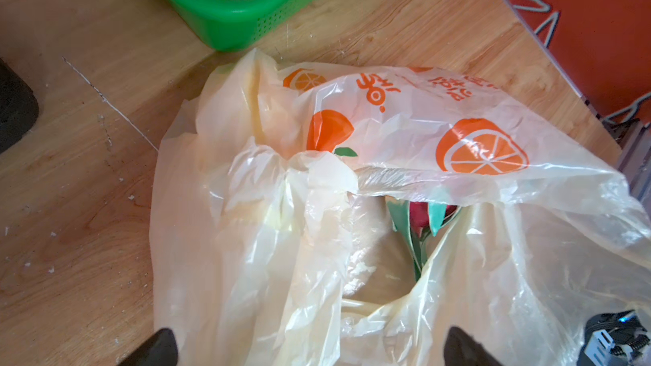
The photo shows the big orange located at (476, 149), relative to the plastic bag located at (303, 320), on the right.
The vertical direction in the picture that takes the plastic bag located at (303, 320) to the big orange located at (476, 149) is up.
